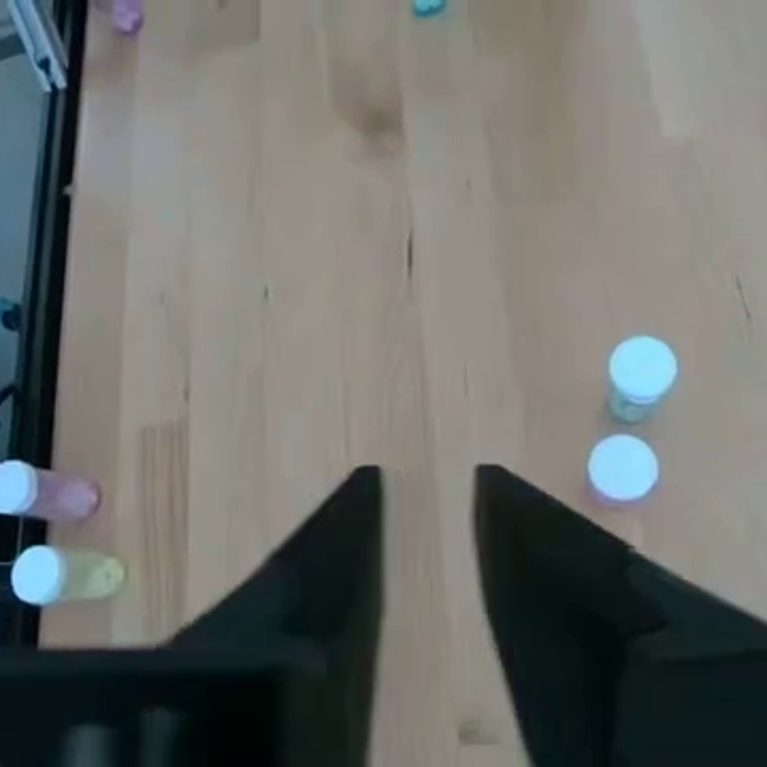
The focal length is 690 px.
In a pixel editor, which arrow, right or left, would you hold to drag a marker placed on the white round cap near (x=625, y=469) over to the small bottle near (x=28, y=491)?
left
Counting items across the picture from one side, which side, left or right, should you count from for the white round cap near (x=625, y=469) to be counted before the small bottle near (x=28, y=491)?
right
